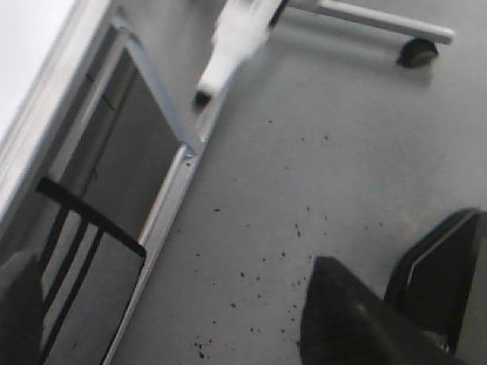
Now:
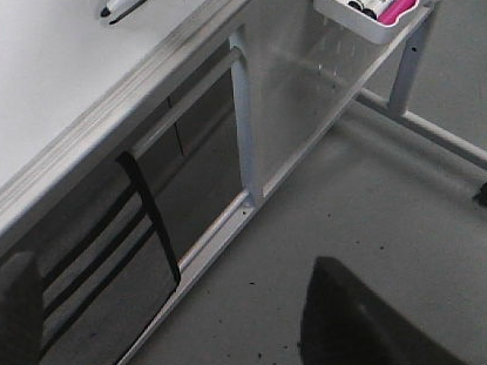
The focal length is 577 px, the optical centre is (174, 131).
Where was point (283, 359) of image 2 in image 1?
[265, 270]
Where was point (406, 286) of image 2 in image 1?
[357, 167]
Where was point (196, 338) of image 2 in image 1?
[180, 278]
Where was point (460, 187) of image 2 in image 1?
[382, 55]
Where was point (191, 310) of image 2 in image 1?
[168, 254]
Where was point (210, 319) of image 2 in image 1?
[188, 257]
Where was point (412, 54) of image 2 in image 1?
out of view
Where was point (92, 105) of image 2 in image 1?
out of view
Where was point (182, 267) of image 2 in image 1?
[144, 239]
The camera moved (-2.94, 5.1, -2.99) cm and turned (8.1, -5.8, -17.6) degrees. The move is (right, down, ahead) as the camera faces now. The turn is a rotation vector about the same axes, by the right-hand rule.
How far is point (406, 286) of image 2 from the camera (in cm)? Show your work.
In image 1: (357, 167)
Lens distortion: small
Without the rotation = (357, 167) rotated by (-8.1, 5.8, 17.6) degrees = (395, 319)
Shift in y = 319 − 286 = 33 px
Pixels from centre = 319 − 131 = 188 px
Depth = (focal length × move down − pixels from centre × move ahead) ÷ shift = (577 × 5.1 − 188 × (-2.99)) ÷ 33 = (2942.7 − (-562.12)) ÷ 33 = 3504.82 ÷ 33 = 106.2 cm
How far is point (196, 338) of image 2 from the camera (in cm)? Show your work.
In image 1: (180, 278)
Lens distortion: small
Without the rotation = (180, 278) rotated by (-8.1, 5.8, 17.6) degrees = (179, 372)
Shift in y = 372 − 338 = 34 px
Pixels from centre = 372 − 131 = 241 px
Depth = (focal length × move down − pixels from centre × move ahead) ÷ shift = (577 × 5.1 − 241 × (-2.99)) ÷ 34 = (2942.7 − (-720.59)) ÷ 34 = 3663.29 ÷ 34 = 107.7 cm
